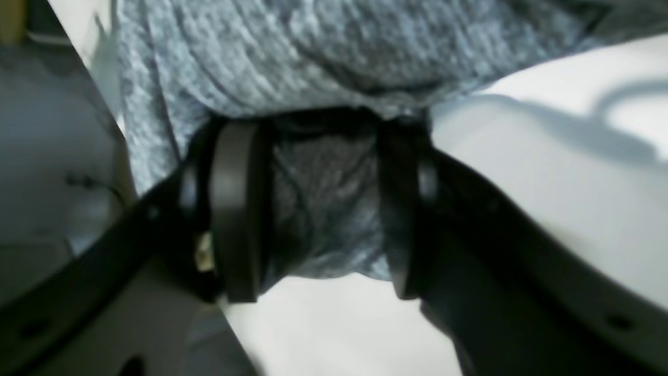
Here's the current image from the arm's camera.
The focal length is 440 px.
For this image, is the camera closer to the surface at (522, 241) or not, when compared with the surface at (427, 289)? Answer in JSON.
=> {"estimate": true}
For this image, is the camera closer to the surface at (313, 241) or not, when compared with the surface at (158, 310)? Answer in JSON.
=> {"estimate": false}
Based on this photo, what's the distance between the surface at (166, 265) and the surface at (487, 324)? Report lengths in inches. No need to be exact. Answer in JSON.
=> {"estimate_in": 2}
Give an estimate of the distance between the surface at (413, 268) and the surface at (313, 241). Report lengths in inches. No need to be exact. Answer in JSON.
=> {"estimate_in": 1}
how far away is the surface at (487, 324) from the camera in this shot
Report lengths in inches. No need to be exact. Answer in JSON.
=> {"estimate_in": 3}
